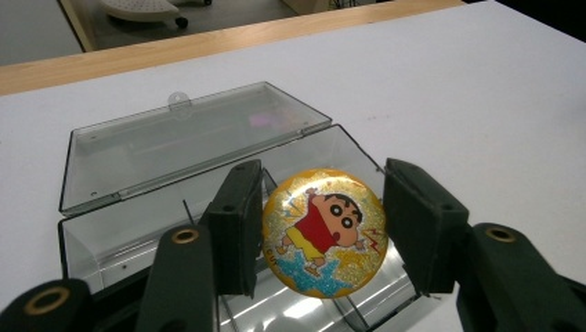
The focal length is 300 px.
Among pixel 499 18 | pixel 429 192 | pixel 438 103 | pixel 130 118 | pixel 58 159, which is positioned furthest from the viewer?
pixel 499 18

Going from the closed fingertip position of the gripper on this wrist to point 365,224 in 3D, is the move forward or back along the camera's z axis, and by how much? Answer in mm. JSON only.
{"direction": "back", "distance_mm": 24}

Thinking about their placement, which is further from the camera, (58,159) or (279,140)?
(58,159)

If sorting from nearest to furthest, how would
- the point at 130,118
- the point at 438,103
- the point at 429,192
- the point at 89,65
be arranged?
the point at 429,192, the point at 130,118, the point at 438,103, the point at 89,65

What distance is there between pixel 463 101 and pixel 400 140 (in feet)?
0.366

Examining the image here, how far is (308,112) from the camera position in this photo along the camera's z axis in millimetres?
250

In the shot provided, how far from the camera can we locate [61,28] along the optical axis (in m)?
1.110

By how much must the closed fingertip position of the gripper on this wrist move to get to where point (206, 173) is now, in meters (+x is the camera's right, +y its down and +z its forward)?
(-0.065, -0.003, 0.077)

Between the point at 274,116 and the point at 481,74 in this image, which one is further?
the point at 481,74

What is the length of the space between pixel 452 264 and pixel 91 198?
0.611 feet

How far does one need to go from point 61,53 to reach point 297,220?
147.6cm

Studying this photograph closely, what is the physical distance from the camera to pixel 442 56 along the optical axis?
0.396 metres

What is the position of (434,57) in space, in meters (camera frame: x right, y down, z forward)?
(0.186, -0.143, 0.392)

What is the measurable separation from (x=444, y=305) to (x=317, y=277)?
14.7cm

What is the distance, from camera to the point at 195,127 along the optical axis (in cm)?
26.9

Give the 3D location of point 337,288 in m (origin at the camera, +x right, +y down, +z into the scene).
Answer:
(0.013, 0.035, 0.085)

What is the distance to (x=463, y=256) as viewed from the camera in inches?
2.67

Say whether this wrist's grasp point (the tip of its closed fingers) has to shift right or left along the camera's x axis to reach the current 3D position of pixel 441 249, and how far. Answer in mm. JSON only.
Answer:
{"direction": "right", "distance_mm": 25}

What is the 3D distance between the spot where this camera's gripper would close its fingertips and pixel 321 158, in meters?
0.130

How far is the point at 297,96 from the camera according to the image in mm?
316

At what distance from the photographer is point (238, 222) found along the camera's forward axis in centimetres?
6.9

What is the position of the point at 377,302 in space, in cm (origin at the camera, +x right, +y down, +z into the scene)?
(5.2, 8.4, 18.4)

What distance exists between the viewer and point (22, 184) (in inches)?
8.70

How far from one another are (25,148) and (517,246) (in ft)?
1.057

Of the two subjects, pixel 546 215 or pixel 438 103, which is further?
pixel 438 103

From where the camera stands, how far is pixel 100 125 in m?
0.261

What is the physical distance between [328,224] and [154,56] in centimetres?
37.2
